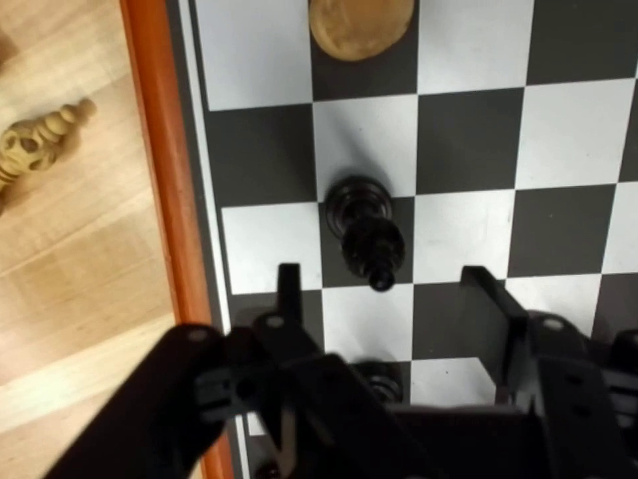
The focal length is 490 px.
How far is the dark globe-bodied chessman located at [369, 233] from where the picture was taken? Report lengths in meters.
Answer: 0.148 m.
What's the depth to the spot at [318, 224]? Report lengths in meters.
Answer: 0.200 m.
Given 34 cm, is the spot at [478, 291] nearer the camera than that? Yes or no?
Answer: Yes.
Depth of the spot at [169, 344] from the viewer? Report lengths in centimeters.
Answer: 11.0 cm.
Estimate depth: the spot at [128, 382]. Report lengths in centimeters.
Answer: 9.7 cm.
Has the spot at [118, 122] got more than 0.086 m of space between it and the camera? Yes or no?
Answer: Yes.
